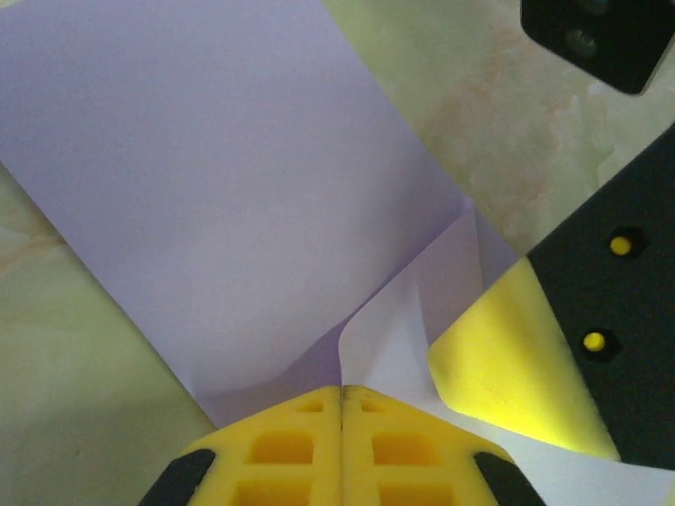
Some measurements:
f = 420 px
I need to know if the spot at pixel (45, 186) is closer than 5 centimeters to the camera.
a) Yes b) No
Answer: b
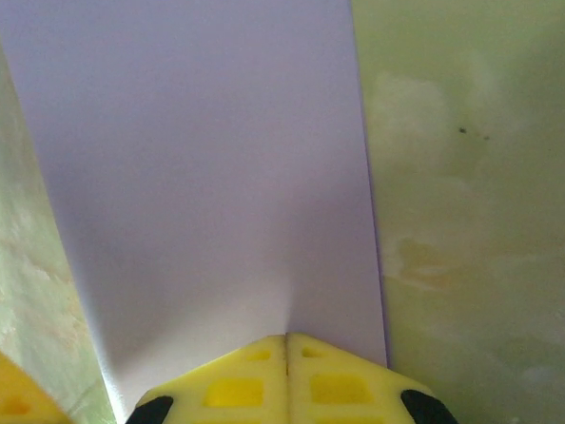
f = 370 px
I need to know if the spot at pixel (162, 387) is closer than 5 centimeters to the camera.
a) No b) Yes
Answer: a
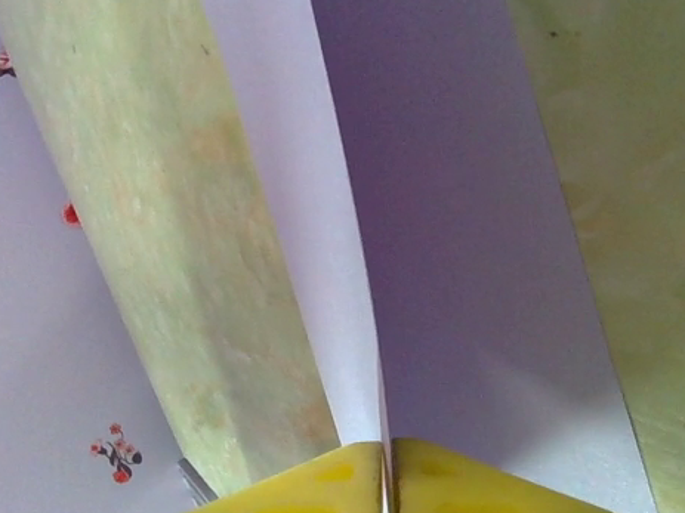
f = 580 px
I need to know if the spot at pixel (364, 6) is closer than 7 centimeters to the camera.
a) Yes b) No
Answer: b
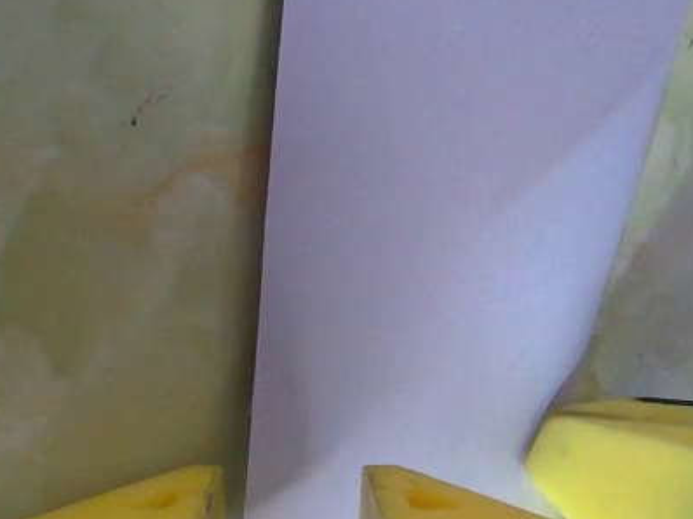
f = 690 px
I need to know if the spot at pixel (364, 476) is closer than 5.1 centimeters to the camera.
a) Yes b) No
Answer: b
